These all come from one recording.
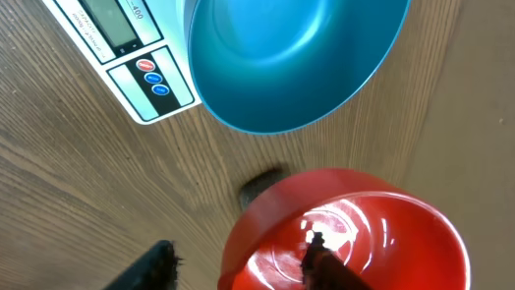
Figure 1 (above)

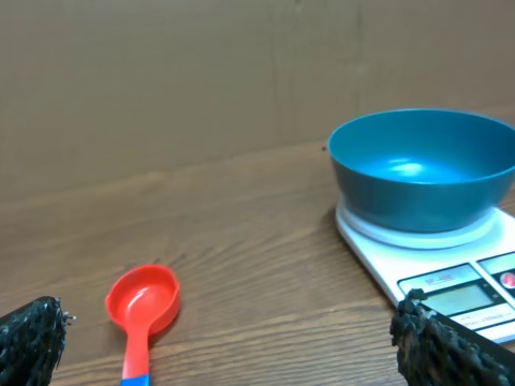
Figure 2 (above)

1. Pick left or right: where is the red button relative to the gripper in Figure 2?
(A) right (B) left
A
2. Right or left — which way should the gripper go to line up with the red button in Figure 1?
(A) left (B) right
A
